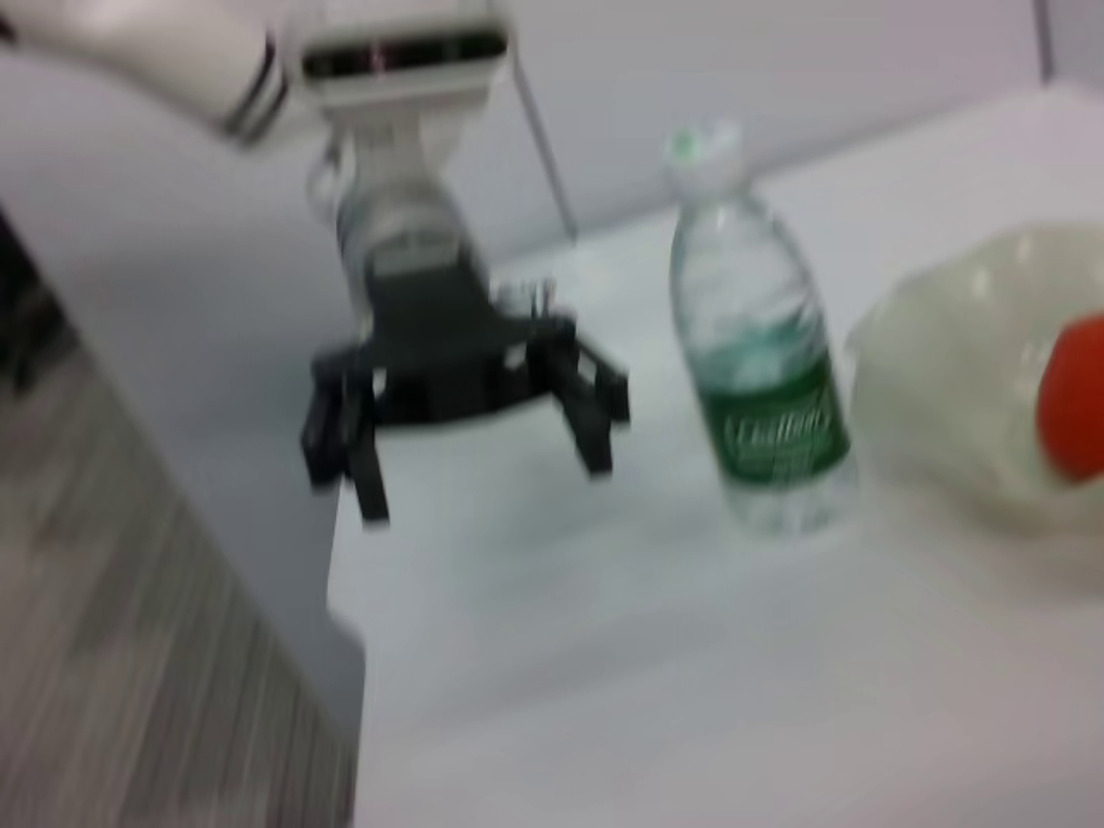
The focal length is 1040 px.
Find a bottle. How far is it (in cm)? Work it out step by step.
Position in the image: (758, 371)
Endpoints: (707, 129), (797, 533)
Span in pixels = sqrt((797 - 707)**2 + (533 - 129)**2) = 414 px
Real span ~ 17.5 cm
Depth = focal length * real span / span in pixels = 1040 * 17.5 / 414 = 44.0 cm
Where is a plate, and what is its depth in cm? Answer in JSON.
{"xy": [965, 388], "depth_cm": 48.8}
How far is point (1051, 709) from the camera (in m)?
0.342
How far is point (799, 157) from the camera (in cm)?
88.2
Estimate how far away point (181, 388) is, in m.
0.911
